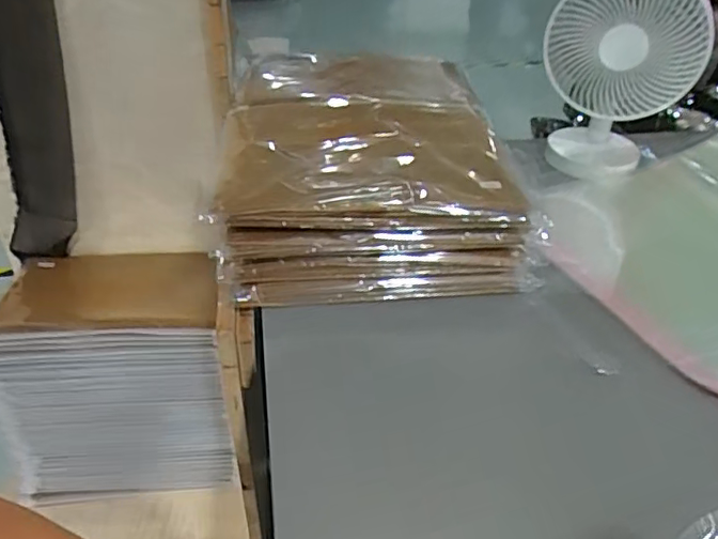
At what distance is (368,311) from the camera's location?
1.976ft

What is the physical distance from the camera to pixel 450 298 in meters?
0.62

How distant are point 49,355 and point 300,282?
33.5 cm

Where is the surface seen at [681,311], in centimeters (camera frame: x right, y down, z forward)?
(49.4, 6.5, 92.1)

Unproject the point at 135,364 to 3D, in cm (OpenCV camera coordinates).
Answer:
(-27.2, 11.5, 73.1)

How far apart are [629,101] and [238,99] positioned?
0.50 meters

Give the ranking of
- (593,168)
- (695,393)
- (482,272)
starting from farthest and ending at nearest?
1. (593,168)
2. (482,272)
3. (695,393)

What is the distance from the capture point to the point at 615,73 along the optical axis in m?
0.75

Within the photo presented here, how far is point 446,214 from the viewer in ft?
1.82

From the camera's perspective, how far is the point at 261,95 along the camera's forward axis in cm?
71.1

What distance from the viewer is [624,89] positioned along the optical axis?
2.542ft

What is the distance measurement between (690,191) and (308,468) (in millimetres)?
660

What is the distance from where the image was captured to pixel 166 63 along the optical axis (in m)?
0.72

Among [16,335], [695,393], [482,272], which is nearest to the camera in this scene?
[695,393]

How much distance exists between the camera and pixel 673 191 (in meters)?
0.84

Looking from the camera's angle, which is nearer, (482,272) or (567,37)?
(482,272)

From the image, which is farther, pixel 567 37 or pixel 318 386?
pixel 567 37

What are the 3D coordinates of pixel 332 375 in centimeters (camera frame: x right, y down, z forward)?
(-2.5, 10.2, 57.4)

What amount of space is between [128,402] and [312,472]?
0.33m

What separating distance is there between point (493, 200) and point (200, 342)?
387 millimetres

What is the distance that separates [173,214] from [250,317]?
1.082 feet

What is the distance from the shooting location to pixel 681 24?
0.71 m

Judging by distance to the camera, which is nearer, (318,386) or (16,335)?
(318,386)
